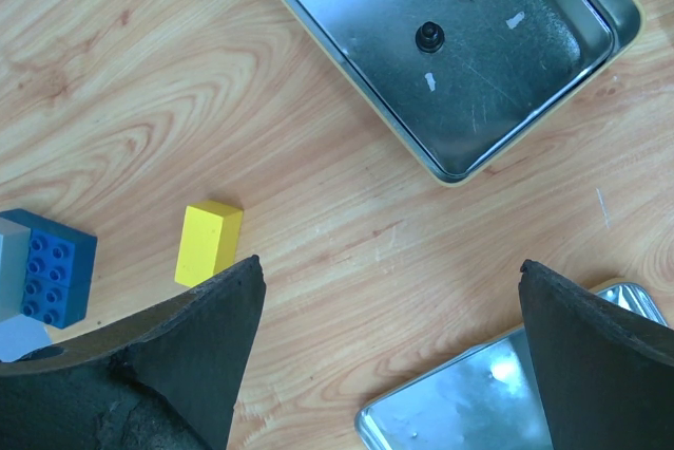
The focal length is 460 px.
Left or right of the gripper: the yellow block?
left
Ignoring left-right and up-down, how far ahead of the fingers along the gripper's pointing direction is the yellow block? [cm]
8.3
